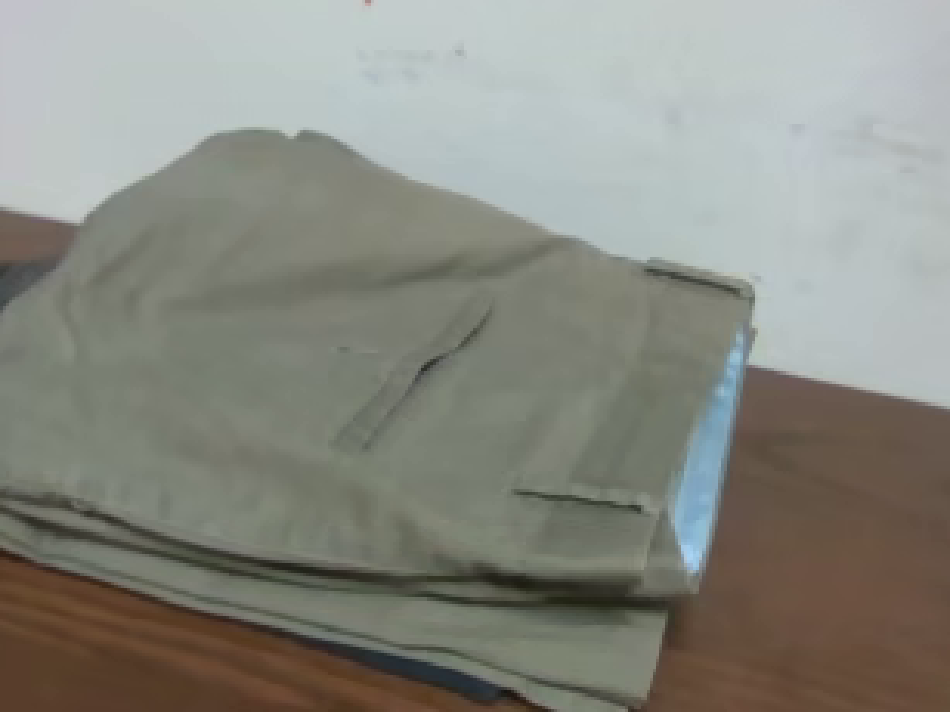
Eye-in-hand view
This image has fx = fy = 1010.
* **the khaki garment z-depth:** 36.9 centimetres
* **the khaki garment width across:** 26.0 centimetres
